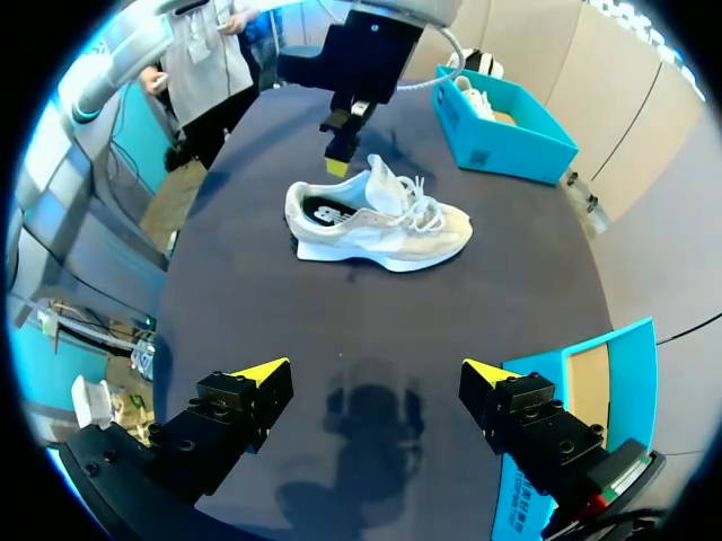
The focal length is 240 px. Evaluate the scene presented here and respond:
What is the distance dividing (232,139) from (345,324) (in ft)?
2.17

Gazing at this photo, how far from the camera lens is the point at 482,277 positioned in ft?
1.22

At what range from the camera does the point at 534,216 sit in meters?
0.43

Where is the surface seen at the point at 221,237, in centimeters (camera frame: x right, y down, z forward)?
(-31.0, -8.0, 39.8)

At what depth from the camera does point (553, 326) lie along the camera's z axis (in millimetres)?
337

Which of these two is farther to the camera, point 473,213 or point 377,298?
point 473,213

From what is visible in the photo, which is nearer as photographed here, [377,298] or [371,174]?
[371,174]

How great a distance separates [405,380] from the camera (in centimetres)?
31.0

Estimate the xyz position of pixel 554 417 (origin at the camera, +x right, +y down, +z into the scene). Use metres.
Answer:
(0.064, 0.050, 0.056)

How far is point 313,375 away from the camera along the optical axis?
31.0 centimetres

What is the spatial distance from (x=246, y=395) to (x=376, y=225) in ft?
0.86

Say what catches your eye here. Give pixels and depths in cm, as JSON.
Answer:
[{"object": "shoe", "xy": [378, 220], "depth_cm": 29.1}]

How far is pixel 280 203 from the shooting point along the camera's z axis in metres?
0.43

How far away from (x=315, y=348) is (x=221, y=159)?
579mm

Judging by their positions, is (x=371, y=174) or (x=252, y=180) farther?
(x=252, y=180)

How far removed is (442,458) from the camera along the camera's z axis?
262 millimetres

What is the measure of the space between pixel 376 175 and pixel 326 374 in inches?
10.61

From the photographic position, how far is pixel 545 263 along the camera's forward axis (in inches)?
15.15
